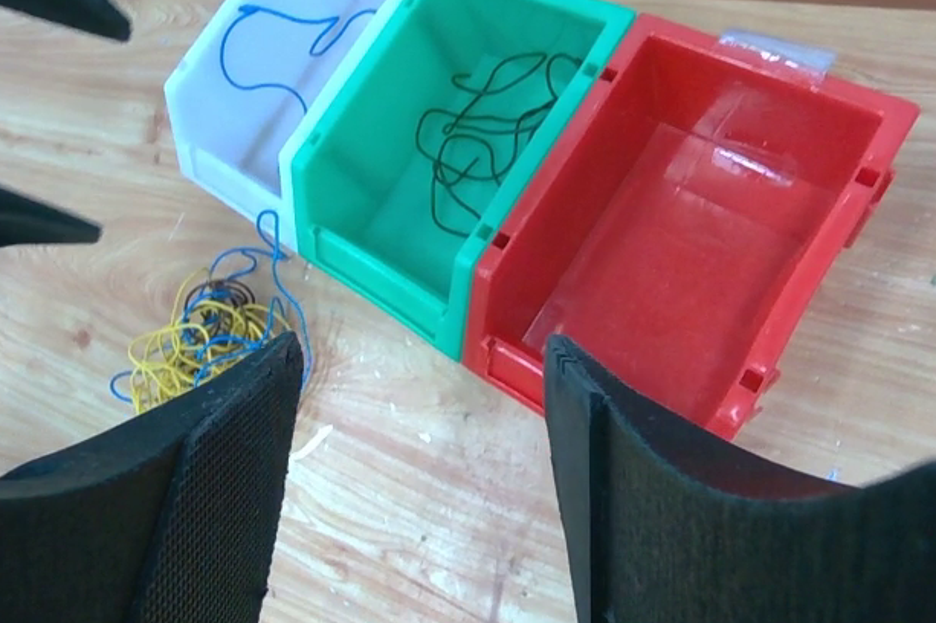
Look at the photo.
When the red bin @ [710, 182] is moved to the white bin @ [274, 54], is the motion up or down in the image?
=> Up.
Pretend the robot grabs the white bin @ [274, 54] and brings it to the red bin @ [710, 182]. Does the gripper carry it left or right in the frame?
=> Right.
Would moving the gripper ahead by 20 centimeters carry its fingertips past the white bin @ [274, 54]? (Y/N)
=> N.
